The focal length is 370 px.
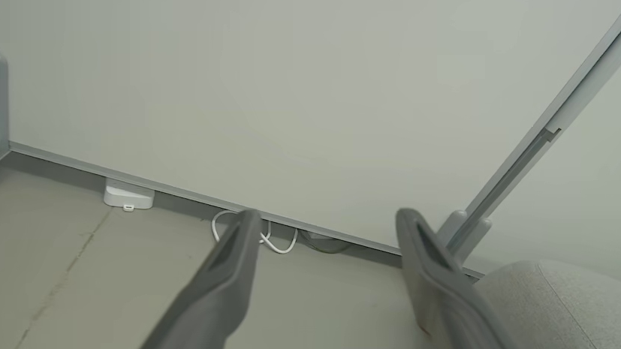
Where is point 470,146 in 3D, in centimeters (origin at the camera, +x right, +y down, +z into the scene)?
(33.9, -5.9, 75.2)

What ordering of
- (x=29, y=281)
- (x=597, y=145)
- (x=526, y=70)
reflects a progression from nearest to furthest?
(x=29, y=281) < (x=526, y=70) < (x=597, y=145)

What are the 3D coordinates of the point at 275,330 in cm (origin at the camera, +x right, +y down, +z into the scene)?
(-6.3, 29.0, 67.1)

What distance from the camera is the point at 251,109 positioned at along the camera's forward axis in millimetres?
688

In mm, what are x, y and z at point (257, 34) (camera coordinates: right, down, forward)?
(-84, -228, 620)

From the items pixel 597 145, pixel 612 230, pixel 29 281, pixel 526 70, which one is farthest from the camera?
pixel 612 230

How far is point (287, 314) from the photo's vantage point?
71.0 cm

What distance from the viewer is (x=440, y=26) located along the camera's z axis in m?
0.621

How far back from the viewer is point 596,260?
3.147ft

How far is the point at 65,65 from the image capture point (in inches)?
24.95

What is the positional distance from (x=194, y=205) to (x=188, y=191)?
9.6 cm

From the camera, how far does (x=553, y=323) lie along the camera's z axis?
1.575 feet

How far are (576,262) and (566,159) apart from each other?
0.386 metres

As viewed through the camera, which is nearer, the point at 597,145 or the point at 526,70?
the point at 526,70

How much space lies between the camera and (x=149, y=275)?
26.35 inches

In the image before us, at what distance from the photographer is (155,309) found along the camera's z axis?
2.031ft

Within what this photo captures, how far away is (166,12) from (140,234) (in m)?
0.409

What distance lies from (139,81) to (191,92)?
85 millimetres

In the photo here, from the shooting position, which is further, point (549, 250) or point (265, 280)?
point (549, 250)

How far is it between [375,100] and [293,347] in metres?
0.480

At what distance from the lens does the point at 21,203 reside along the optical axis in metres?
0.693

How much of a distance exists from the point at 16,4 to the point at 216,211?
0.506m
